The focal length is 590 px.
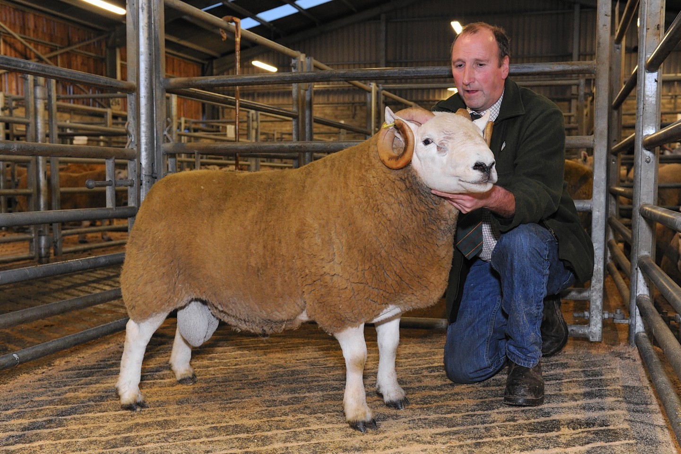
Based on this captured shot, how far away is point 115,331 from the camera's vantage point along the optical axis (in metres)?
3.24

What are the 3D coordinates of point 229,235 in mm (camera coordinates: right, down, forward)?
(-454, 36, 2424)

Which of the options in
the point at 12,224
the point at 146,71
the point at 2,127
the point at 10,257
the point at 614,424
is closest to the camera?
the point at 614,424

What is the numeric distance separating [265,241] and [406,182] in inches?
24.2

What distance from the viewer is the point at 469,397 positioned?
2463mm

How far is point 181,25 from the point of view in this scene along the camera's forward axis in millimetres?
17844

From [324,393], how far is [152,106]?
1.99 m

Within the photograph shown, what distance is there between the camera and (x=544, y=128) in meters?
2.48

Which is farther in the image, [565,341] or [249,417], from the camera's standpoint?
[565,341]

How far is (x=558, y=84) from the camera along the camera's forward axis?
6.68 m

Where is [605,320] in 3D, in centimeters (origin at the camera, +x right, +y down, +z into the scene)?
(173, 61, 385)

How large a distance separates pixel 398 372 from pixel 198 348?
3.81ft

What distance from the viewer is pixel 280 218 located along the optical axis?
2363 mm

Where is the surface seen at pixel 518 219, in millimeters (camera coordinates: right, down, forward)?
(669, -28, 2221)

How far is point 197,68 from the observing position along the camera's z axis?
21188 millimetres

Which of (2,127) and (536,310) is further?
(2,127)

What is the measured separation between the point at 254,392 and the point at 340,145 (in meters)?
1.43

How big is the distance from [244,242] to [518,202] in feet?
3.55

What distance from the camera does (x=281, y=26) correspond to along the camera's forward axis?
775 inches

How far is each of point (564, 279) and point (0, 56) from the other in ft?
8.75

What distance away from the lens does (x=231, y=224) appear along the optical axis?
2438mm

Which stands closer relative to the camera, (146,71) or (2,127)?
(146,71)

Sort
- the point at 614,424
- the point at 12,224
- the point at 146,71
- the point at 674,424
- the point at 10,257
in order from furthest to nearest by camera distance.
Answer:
1. the point at 10,257
2. the point at 146,71
3. the point at 12,224
4. the point at 614,424
5. the point at 674,424
